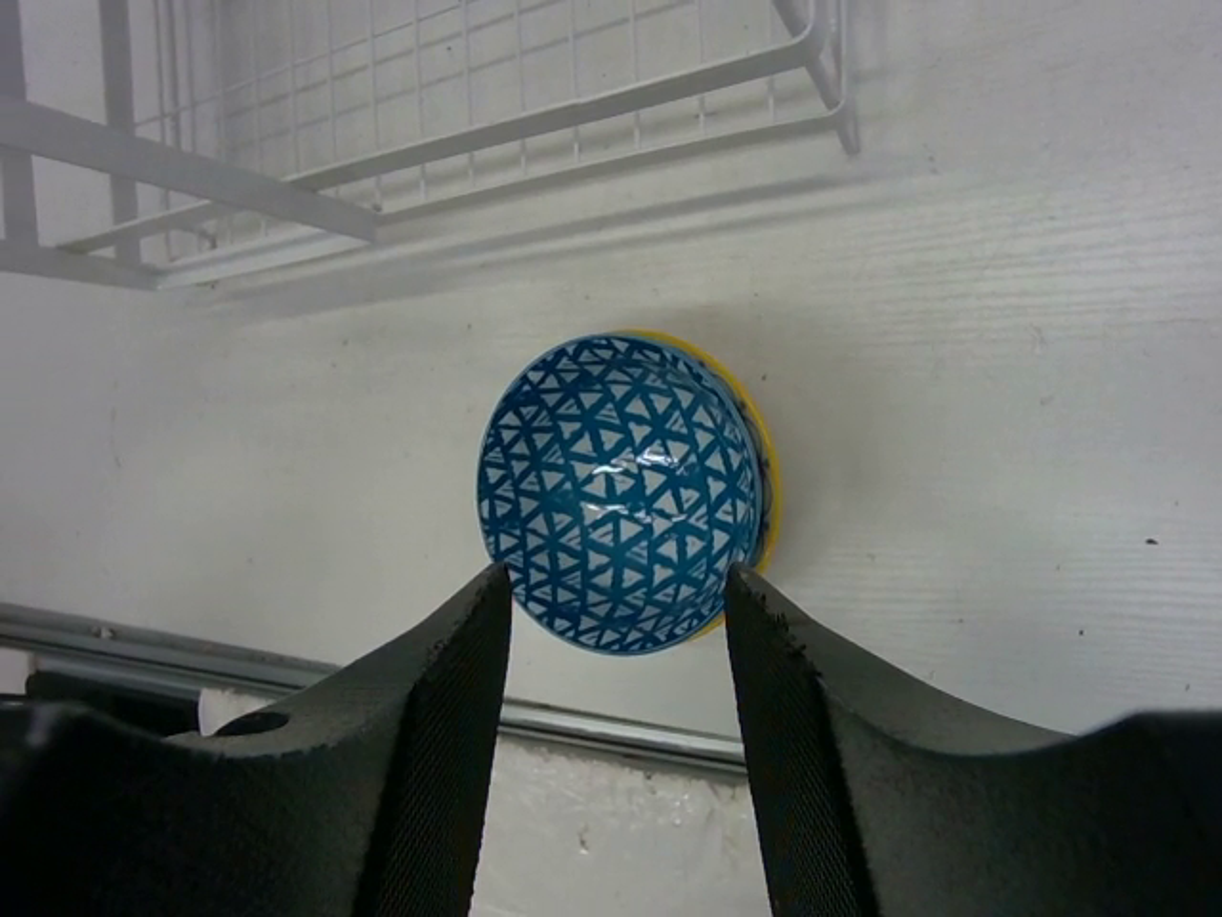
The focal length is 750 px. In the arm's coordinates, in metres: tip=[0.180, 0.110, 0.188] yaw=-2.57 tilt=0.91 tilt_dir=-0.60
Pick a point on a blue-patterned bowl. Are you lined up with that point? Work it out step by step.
Blue-patterned bowl: at (625, 495)
Going straight down, the gripper lands at: (821, 489)
Offset right in the picture: about -0.077 m
Offset up in the picture: about -0.004 m
Picture right, in the arm's axes = (cos(yaw), sin(yaw)) = (cos(-2.57), sin(-2.57)) = (-0.841, -0.541)
Picture up, in the arm's axes = (-sin(yaw), cos(yaw)) = (0.541, -0.841)
Move = offset right * picture right + offset up * picture up = -0.077 * (-0.841, -0.541) + (-0.004) * (0.541, -0.841) = (0.063, 0.045) m
New position = tip + move = (0.180, 0.110) + (0.063, 0.045) = (0.243, 0.155) m
Distance to move = sqrt(0.063^2 + 0.045^2) = 0.077 m
Lined up (within 0.02 m)? 0.077 >= 0.02, so no
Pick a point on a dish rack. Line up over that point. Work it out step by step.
Dish rack: at (270, 132)
Going straight down, the gripper lands at: (821, 489)
Offset right in the picture: about -0.318 m
Offset up in the picture: about 0.197 m
Picture right, in the arm's axes = (cos(yaw), sin(yaw)) = (cos(-2.57), sin(-2.57)) = (-0.841, -0.541)
Picture up, in the arm's axes = (-sin(yaw), cos(yaw)) = (0.541, -0.841)
Move = offset right * picture right + offset up * picture up = -0.318 * (-0.841, -0.541) + 0.197 * (0.541, -0.841) = (0.374, 0.006) m
New position = tip + move = (0.180, 0.110) + (0.374, 0.006) = (0.554, 0.116) m
Distance to move = sqrt(0.374^2 + 0.006^2) = 0.374 m
Lined up to begin with (within 0.02 m)? 0.374 >= 0.02, so no
